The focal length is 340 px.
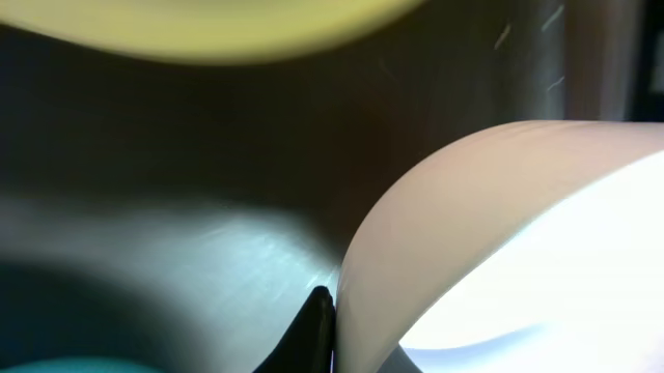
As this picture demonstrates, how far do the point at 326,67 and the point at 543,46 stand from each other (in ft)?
0.257

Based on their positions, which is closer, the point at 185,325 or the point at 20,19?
the point at 20,19

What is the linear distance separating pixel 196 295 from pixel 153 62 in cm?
7.4

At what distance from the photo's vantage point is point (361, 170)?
0.113 metres

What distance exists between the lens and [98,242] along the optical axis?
0.096m

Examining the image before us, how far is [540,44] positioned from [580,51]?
0.063 ft

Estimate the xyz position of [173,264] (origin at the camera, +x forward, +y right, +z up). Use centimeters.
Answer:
(10.6, -5.1, -2.4)

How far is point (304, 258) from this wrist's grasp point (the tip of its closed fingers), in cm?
2.8

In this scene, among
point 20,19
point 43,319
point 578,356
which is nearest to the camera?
point 20,19

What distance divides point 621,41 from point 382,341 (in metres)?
0.141

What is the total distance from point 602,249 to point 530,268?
22 millimetres

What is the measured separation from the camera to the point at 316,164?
4.21 inches

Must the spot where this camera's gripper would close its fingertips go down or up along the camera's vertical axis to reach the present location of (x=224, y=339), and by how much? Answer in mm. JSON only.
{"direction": "down", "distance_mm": 22}

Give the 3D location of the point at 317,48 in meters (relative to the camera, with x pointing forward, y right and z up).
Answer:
(0.093, -0.005, 0.039)

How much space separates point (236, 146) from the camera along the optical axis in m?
0.097

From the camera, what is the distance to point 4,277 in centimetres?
9.2

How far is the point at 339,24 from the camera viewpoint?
0.092 m

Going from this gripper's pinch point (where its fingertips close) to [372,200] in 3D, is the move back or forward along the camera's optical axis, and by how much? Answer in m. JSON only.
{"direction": "forward", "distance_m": 0.024}

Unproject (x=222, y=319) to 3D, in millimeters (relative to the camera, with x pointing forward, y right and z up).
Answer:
(120, -40, -47)

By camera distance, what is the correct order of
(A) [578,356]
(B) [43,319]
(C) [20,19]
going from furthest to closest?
(A) [578,356] > (B) [43,319] > (C) [20,19]

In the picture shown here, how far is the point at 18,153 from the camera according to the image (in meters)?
0.082

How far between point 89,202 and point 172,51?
0.047 m

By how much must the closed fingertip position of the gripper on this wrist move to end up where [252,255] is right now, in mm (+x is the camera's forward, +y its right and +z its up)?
(18, -26, 11)

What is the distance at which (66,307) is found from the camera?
100 mm

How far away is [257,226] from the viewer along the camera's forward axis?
0.359 feet

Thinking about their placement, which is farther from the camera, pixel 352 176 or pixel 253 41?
pixel 352 176
